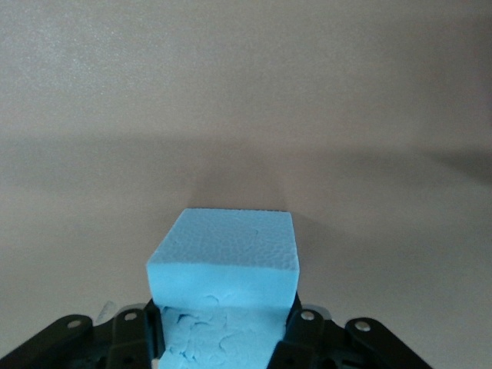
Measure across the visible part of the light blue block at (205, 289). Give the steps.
Physical size ≈ 5.8 cm
Edges: (150, 289), (296, 289)
Apparent size = 296 − 150 = 146 px
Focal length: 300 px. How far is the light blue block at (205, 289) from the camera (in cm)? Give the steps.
Distance = focal length × physical size / apparent size = 300 × 5.8 / 146 = 11.9 cm
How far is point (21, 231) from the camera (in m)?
0.18
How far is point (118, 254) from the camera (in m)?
0.18
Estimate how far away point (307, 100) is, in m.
0.15
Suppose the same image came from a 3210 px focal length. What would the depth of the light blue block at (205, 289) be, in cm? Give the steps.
Distance = focal length × physical size / apparent size = 3210 × 5.8 / 146 = 127.5 cm
